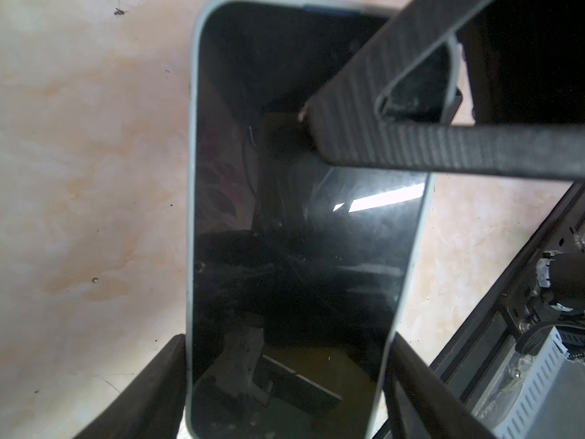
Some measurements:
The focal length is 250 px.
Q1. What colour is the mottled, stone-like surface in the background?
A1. Cream or pale beige

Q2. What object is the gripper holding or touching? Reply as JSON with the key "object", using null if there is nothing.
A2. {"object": "phone"}

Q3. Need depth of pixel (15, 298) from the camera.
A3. 15.0 centimetres

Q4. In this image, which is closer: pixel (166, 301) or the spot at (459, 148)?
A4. the spot at (459, 148)

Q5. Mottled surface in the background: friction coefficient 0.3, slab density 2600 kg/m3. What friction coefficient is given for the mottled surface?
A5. 0.3

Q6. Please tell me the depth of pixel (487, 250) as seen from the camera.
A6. 32.0 centimetres

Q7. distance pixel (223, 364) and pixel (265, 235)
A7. 4.6 centimetres

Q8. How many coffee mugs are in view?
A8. There are no coffee mugs in view.

